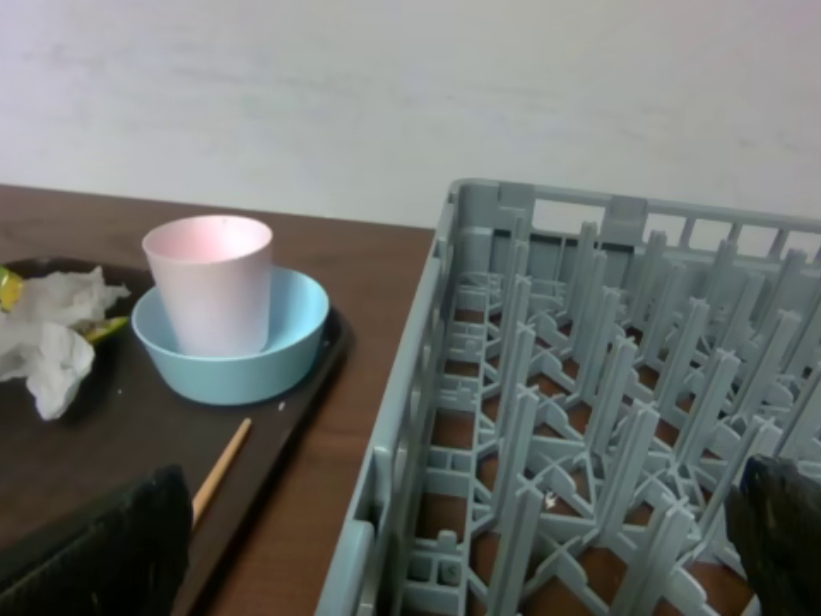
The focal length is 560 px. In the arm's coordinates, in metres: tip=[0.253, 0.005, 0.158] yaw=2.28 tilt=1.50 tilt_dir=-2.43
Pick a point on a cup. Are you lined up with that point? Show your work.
Cup: at (219, 291)
Spot straight below the gripper: below the image
Error right in the image ≈ -0.132 m
Error up in the image ≈ 0.218 m
Image right, in the arm's axes = (cos(yaw), sin(yaw)) = (cos(2.28), sin(2.28)) = (-0.651, 0.759)
Image up, in the arm's axes = (-sin(yaw), cos(yaw)) = (-0.759, -0.651)
Move = error right * image right + error up * image up = -0.132 * (-0.651, 0.759) + 0.218 * (-0.759, -0.651) = (-0.080, -0.242) m
Target = tip + move = (0.253, 0.005) + (-0.080, -0.242) = (0.173, -0.237) m
Length of the move = sqrt((-0.080)^2 + (-0.242)^2) = 0.255 m
Lined up (within 0.02 m)? 0.255 >= 0.02, so no
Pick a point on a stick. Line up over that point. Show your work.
Stick: at (214, 476)
Spot straight below the gripper: below the image
Error right in the image ≈ -0.116 m
Error up in the image ≈ 0.142 m
Image right, in the arm's axes = (cos(yaw), sin(yaw)) = (cos(2.28), sin(2.28)) = (-0.651, 0.759)
Image up, in the arm's axes = (-sin(yaw), cos(yaw)) = (-0.759, -0.651)
Move = error right * image right + error up * image up = -0.116 * (-0.651, 0.759) + 0.142 * (-0.759, -0.651) = (-0.032, -0.180) m
Target = tip + move = (0.253, 0.005) + (-0.032, -0.180) = (0.221, -0.175) m
Length of the move = sqrt((-0.032)^2 + (-0.180)^2) = 0.183 m
Lined up before the move (within 0.02 m)? 0.183 >= 0.02, so no
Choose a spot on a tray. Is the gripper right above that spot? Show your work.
Tray: at (5, 467)
Spot straight below the gripper: below the image
Error right in the image ≈ -0.223 m
Error up in the image ≈ 0.140 m
Image right, in the arm's axes = (cos(yaw), sin(yaw)) = (cos(2.28), sin(2.28)) = (-0.651, 0.759)
Image up, in the arm's axes = (-sin(yaw), cos(yaw)) = (-0.759, -0.651)
Move = error right * image right + error up * image up = -0.223 * (-0.651, 0.759) + 0.140 * (-0.759, -0.651) = (0.039, -0.260) m
Target = tip + move = (0.253, 0.005) + (0.039, -0.260) = (0.292, -0.255) m
Length of the move = sqrt(0.039^2 + (-0.260)^2) = 0.263 m
Lined up (within 0.02 m)? 0.263 >= 0.02, so no
